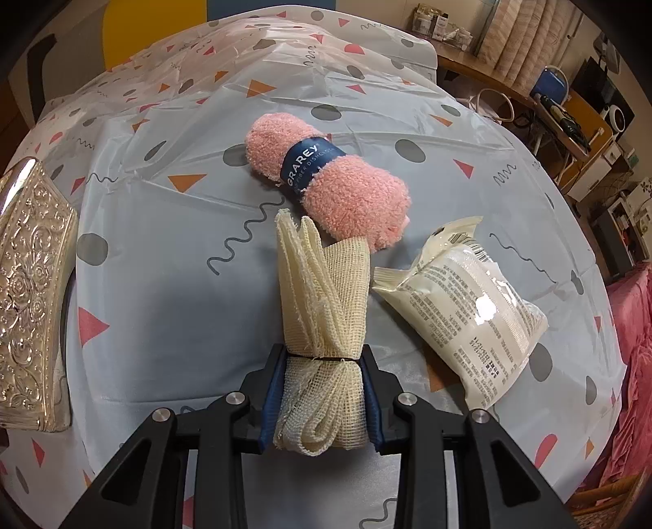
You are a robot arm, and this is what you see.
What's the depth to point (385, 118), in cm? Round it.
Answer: 22 centimeters.
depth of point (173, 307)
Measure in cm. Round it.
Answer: 13 centimeters.
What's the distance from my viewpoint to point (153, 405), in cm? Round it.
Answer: 10 centimeters.
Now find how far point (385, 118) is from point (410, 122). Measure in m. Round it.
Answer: 0.03 meters.
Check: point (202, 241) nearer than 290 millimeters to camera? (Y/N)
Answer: Y.
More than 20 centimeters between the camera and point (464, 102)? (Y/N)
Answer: Y.
